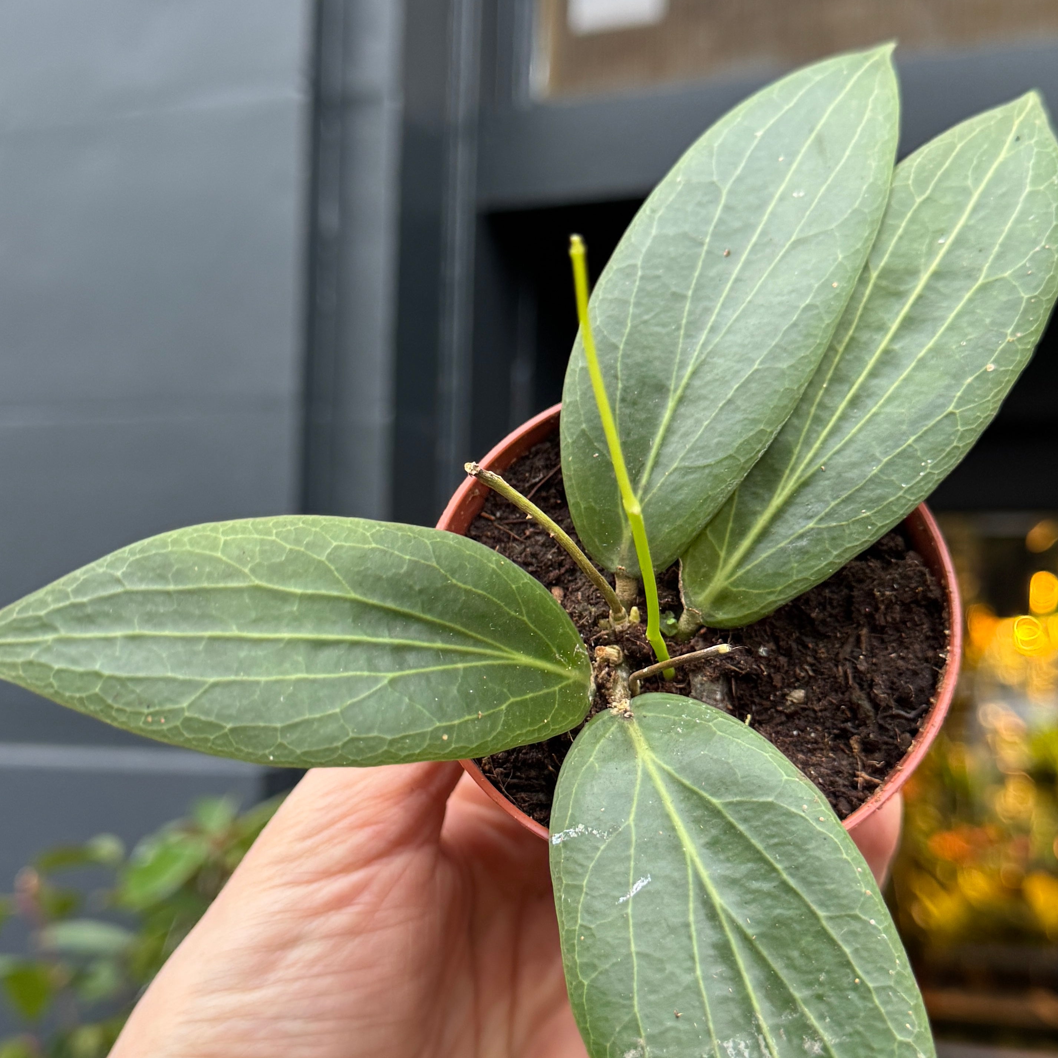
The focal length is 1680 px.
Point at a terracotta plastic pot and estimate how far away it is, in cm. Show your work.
Location: (910, 525)
Endpoints: (445, 512), (954, 681)
Size in the image = sqrt((954 - 445)^2 + (681 - 512)^2) = 536 px
Physical size: about 9.3 cm
Distance = focal length * physical size / size in the image = 1680 * 9.3 / 536 = 29.1 cm
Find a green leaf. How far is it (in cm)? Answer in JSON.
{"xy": [752, 1008], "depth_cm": 23.8}
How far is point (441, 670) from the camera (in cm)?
24.9
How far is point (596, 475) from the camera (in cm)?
27.3
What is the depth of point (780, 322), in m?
0.264
